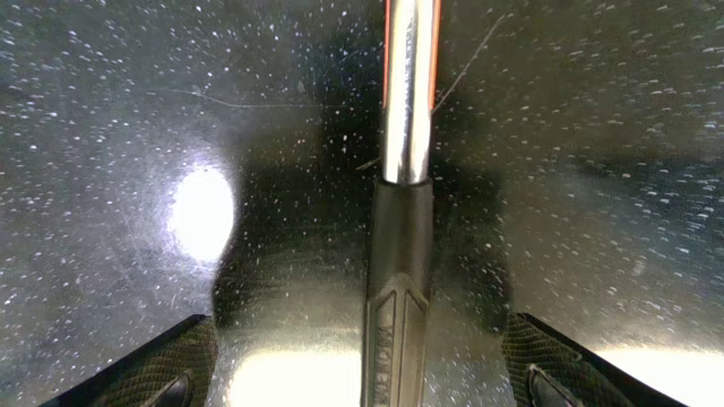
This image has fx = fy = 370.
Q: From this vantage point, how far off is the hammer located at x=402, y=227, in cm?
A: 8.4 centimeters.
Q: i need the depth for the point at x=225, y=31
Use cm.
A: 8.3 centimeters.
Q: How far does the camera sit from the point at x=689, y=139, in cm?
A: 8.8 centimeters.
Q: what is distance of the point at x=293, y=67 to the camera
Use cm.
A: 8.5 centimeters.
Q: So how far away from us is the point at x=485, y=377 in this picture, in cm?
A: 10.7 centimeters.
